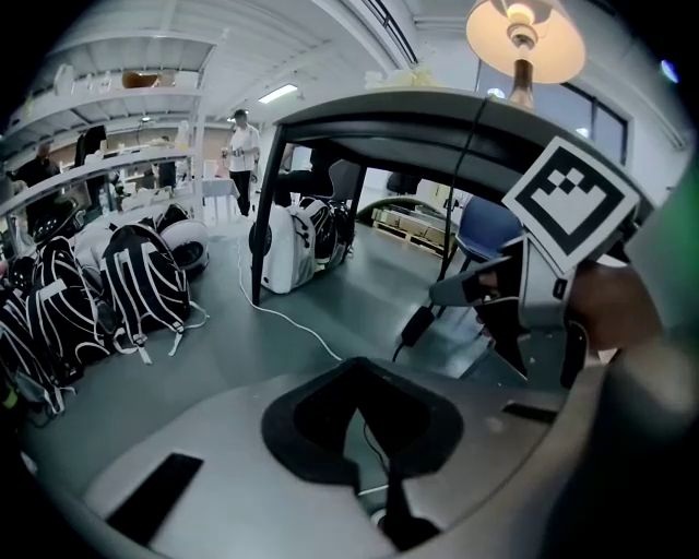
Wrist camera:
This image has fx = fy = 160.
[INFO] estimated 3D distance, the surface at column 410, row 361 to the switch at column 417, row 324 (inches): 19.7
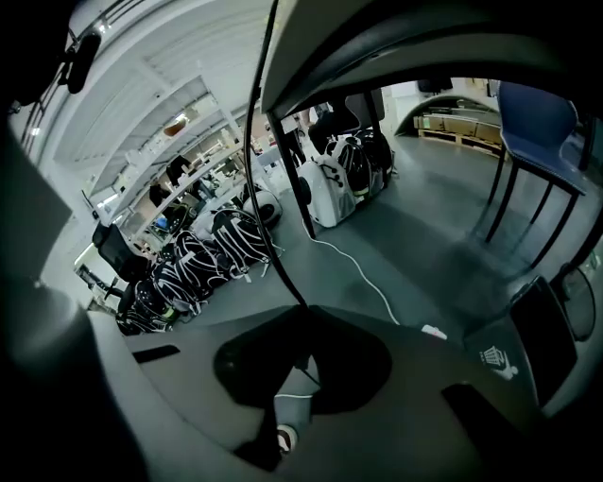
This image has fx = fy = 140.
[INFO] estimated 3D distance, the surface at column 261, row 197 to the surface at column 406, row 168 (inches): 49.3
